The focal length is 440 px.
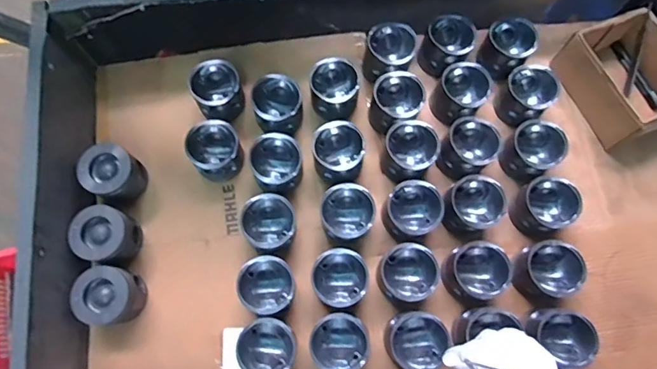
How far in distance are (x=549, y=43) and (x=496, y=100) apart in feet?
0.639

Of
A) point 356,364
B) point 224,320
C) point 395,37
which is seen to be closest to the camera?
point 356,364

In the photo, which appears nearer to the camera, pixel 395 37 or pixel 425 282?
pixel 425 282

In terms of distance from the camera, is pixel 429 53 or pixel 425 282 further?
pixel 429 53

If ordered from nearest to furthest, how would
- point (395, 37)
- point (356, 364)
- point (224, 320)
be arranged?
point (356, 364) < point (224, 320) < point (395, 37)

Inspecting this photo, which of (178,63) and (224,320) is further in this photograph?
(178,63)

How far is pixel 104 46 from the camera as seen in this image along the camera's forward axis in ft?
2.978

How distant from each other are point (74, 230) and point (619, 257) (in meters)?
0.857

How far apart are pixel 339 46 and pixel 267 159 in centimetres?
26.6

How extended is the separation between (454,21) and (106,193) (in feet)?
2.158

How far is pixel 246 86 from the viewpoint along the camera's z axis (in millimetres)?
831

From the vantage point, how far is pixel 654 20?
2.539 ft

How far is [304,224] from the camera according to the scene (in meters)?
0.749

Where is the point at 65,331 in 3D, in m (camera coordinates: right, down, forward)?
(-0.381, 0.212, 0.631)

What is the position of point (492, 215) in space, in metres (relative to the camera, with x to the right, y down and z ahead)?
(0.256, 0.049, 0.697)

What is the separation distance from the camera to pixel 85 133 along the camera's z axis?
2.521 ft

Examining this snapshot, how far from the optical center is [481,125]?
2.414 ft

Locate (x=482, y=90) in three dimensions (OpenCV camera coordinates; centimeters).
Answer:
(27.1, -16.5, 79.3)

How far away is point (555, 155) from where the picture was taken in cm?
74.3

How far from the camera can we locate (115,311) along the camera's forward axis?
0.650 meters

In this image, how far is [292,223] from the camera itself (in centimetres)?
70.3

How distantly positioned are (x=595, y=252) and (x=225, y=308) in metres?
0.605

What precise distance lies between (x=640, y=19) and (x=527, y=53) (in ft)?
0.740
